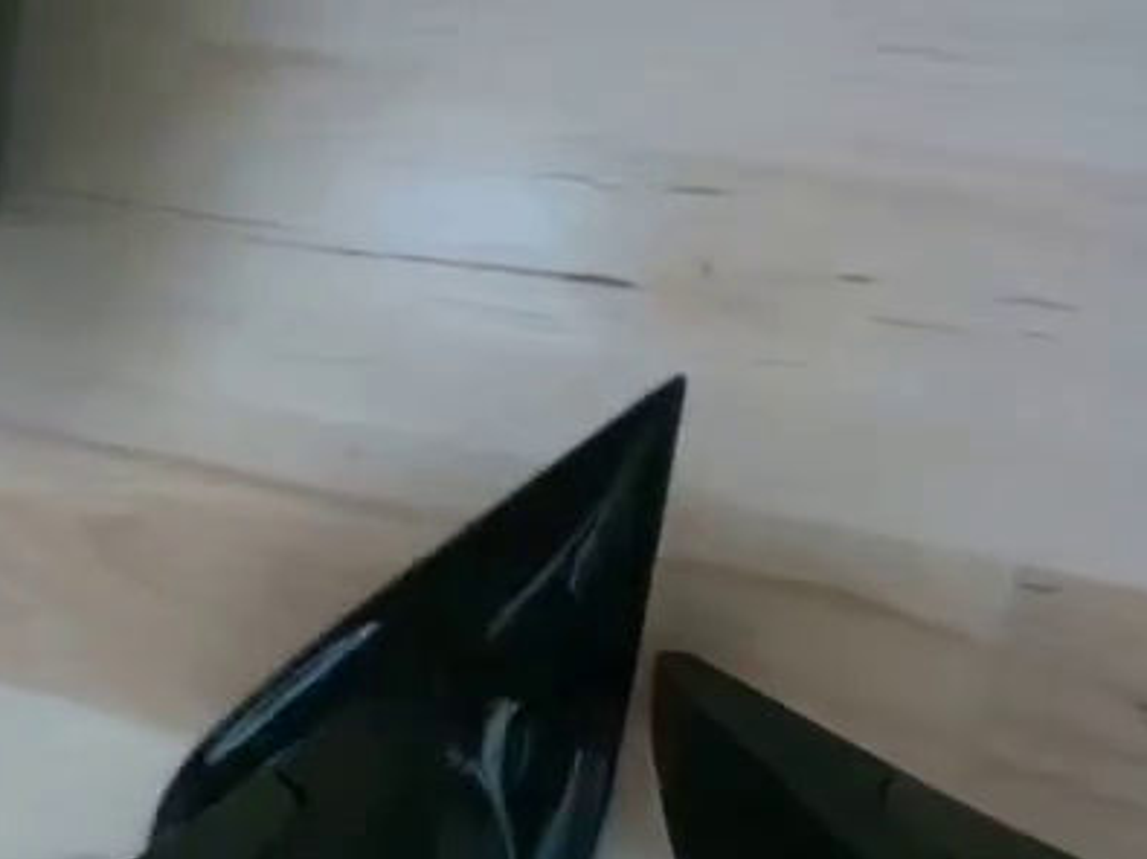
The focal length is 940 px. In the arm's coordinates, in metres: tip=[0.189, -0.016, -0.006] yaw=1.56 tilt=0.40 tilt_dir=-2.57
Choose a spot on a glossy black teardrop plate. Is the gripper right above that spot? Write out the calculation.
Glossy black teardrop plate: at (495, 639)
Where the gripper would land: (549, 684)
Gap right in the picture ≈ -0.005 m
Gap up in the picture ≈ 0.006 m
Picture right, in the arm's axes = (cos(yaw), sin(yaw)) = (cos(1.56), sin(1.56)) = (0.011, 1.000)
Picture up, in the arm's axes = (-sin(yaw), cos(yaw)) = (-1.000, 0.011)
Move = gap right × picture right + gap up × picture up = -0.005 × (0.011, 1.000) + 0.006 × (-1.000, 0.011) = (-0.006, -0.005) m
New position = tip + move = (0.189, -0.016) + (-0.006, -0.005) = (0.183, -0.021) m
Length of the move = √((-0.006)² + (-0.005)²) = 0.008 m
Lined up (within 0.02 m)? 0.008 < 0.02, so yes
